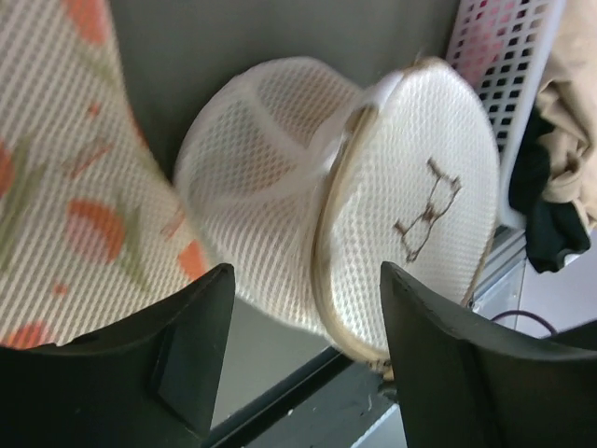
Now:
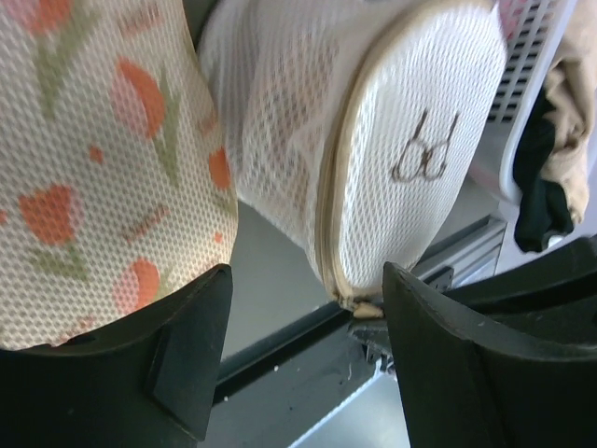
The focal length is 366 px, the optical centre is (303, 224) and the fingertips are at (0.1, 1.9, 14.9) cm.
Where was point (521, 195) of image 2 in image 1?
[526, 220]
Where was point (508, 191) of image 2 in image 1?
[508, 220]
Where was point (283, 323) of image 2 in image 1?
[291, 369]
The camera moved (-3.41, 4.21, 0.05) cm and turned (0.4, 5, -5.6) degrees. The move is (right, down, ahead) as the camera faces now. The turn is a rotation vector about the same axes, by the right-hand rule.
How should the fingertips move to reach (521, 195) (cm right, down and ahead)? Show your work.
In image 1: (526, 220)
Lens distortion: small
With the camera's turn undone = (526, 220) rotated by (-0.4, -5, 5.6) degrees = (484, 242)
Disparity in y = 242 - 195 = 47 px
Pixels from centre = 242 - 224 = 18 px
Depth = (focal length * move down - pixels from centre * move ahead) / disparity = (366 * 4.21 - 18 * 0.05) / 47 = (1540.86 - 0.9) / 47 = 1539.96 / 47 = 32.8 cm
Right of the camera ~ 19.8 cm
Down from the camera ~ -2.6 cm
From the fingertips = (right, down, depth) - fingertips = (19.8, -2.6, 32.8) - (0.1, 1.9, 14.9) = (19.7, -4.5, 17.9) cm
Between the fingers? no
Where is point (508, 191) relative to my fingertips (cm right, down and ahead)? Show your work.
In image 1: (508, 220)
Lens distortion: small
With the camera's turn undone = (508, 220) rotated by (-0.4, -5, 5.6) degrees = (467, 240)
Disparity in y = 240 - 191 = 49 px
Pixels from centre = 240 - 224 = 16 px
Depth = (focal length * move down - pixels from centre * move ahead) / disparity = (366 * 4.21 - 16 * 0.05) / 49 = (1540.86 - 0.8) / 49 = 1540.06 / 49 = 31.4 cm
Right of the camera ~ 17.8 cm
Down from the camera ~ -2.9 cm
From the fingertips = (right, down, depth) - fingertips = (17.8, -2.9, 31.4) - (0.1, 1.9, 14.9) = (17.7, -4.8, 16.5) cm
Between the fingers? no
